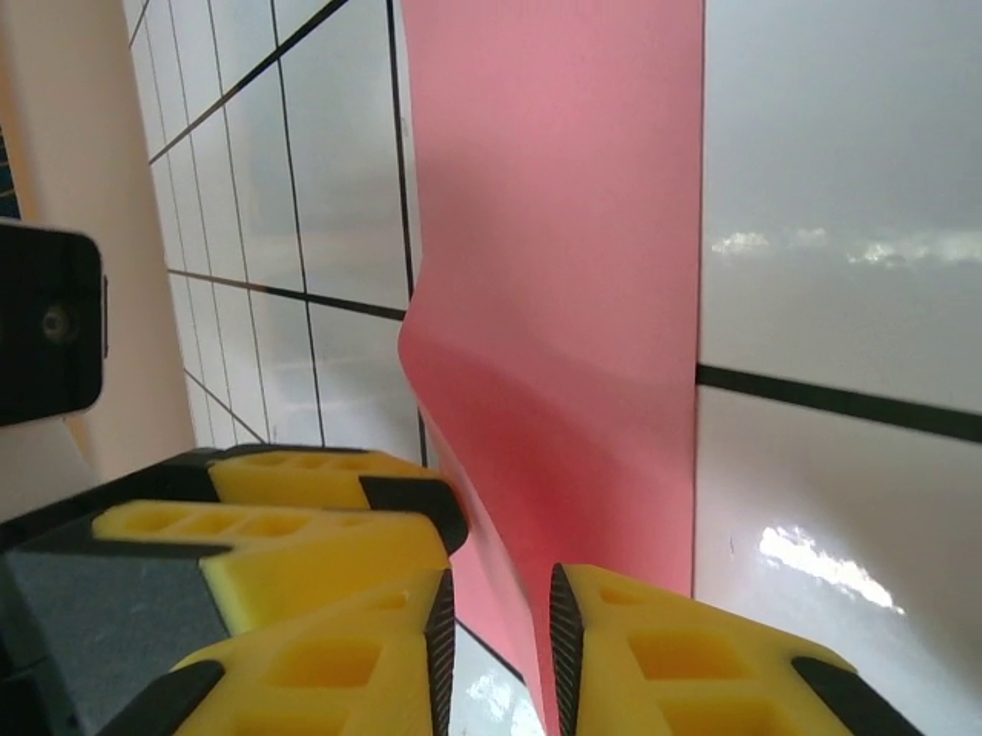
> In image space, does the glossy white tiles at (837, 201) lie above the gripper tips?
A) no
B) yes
B)
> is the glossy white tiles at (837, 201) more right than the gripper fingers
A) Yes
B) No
A)
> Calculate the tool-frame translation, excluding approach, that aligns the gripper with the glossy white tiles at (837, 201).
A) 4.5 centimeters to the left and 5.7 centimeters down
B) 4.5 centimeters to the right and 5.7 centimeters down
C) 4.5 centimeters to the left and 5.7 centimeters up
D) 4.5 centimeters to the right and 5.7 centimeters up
D)
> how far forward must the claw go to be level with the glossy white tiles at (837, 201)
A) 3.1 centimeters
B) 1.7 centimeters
B)
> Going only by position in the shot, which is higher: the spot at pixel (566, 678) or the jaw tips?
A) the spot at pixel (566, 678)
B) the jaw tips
B)
